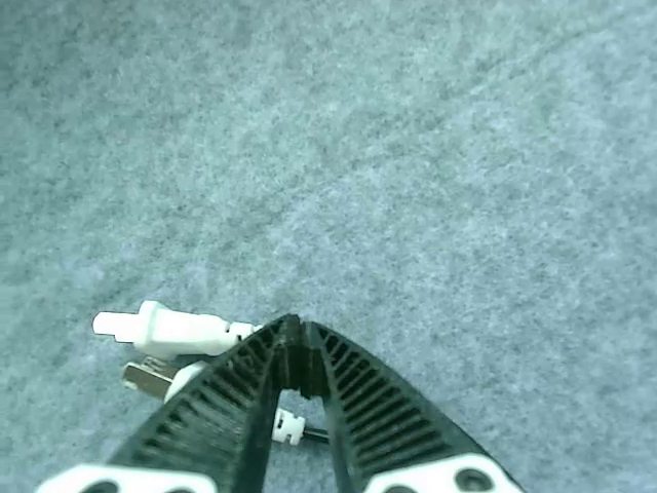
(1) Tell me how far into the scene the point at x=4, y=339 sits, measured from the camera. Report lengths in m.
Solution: 0.181m
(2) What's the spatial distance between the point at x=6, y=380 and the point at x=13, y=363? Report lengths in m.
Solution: 0.007m
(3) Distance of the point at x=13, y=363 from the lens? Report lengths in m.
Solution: 0.177m
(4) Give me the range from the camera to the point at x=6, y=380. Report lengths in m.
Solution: 0.176m
